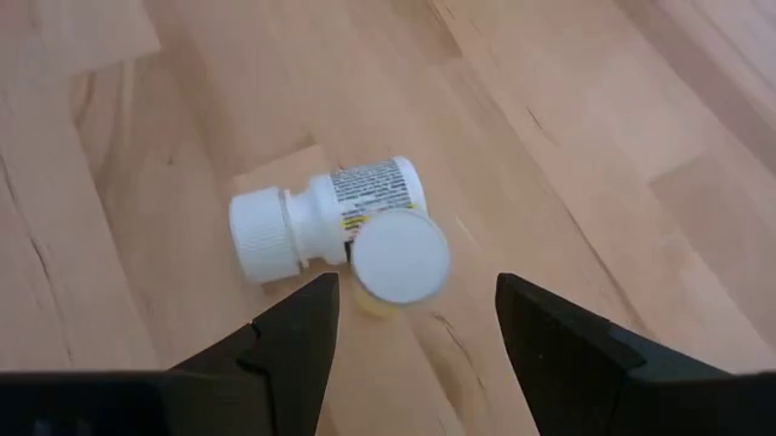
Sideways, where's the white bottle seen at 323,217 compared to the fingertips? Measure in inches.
Left: 1.3 inches.
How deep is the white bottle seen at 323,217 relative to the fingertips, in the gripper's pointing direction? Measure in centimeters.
3.4 centimeters.
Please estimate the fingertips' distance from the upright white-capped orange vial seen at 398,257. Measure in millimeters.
13 millimeters.
